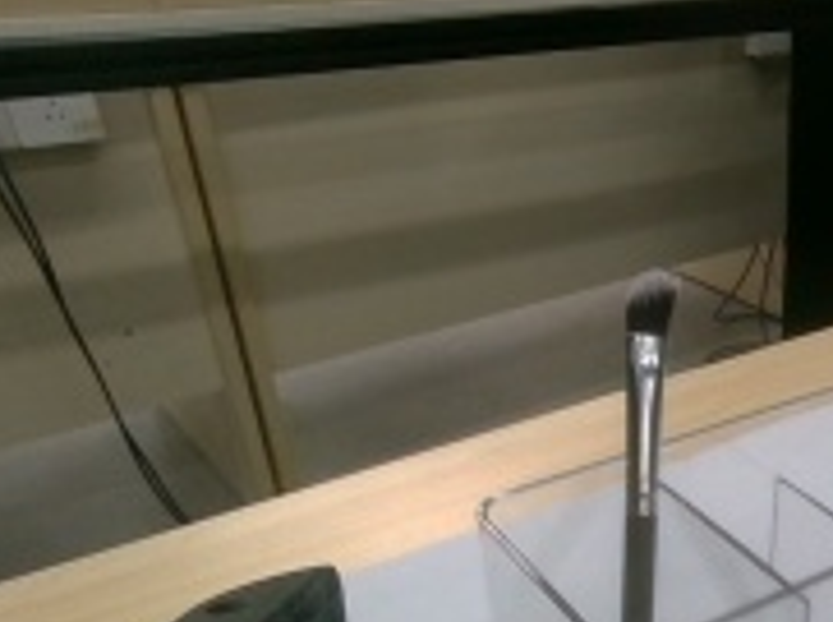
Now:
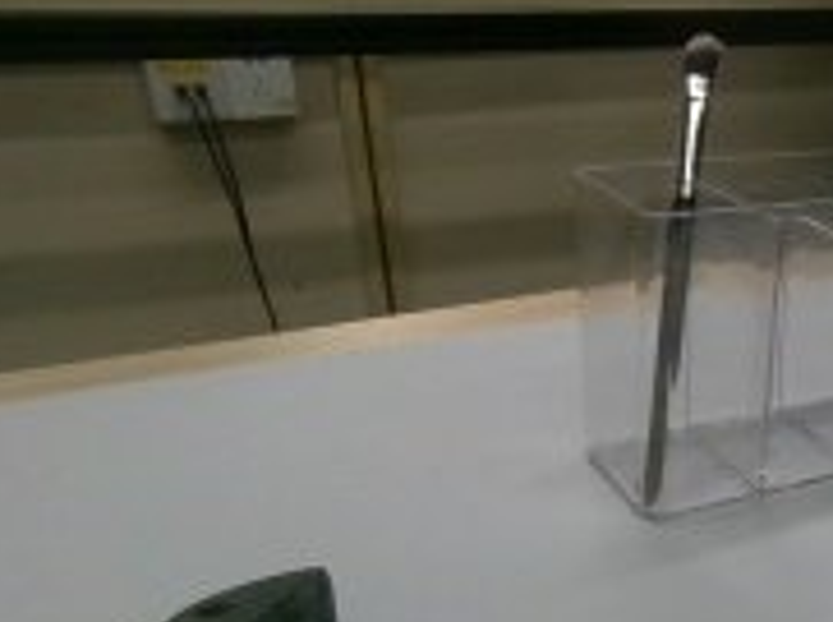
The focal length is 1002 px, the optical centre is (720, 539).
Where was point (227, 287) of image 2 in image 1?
[39, 343]
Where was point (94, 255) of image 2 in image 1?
out of view
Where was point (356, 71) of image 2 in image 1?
[170, 82]
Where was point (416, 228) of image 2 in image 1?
[263, 255]
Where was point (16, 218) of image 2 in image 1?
out of view
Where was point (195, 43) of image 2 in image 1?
out of view
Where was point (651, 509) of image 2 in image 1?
out of view
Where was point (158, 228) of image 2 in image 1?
out of view
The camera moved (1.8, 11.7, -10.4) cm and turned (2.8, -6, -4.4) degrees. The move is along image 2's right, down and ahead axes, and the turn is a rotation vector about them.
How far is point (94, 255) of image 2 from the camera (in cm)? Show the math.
Same point in image 1: out of view, so can't triangulate
Depth by eye ≈ 127.6 cm
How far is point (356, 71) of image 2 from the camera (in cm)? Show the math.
Same point in image 1: (170, 82)
Lens distortion: small
Corrected for the turn = (170, 82) rotated by (-2.8, 6, 4.4) degrees = (341, 126)
Disparity in y = 126 − 71 = 55 px
Pixels from centre = 126 − 539 = -413 px
Depth = (focal length × move down − pixels from centre × move ahead) / disparity = (1002 × 11.7 − (-413) × (-10.4)) / 55 = (11723.4 − 4295.2) / 55 = 7428.2 / 55 = 135.1 cm
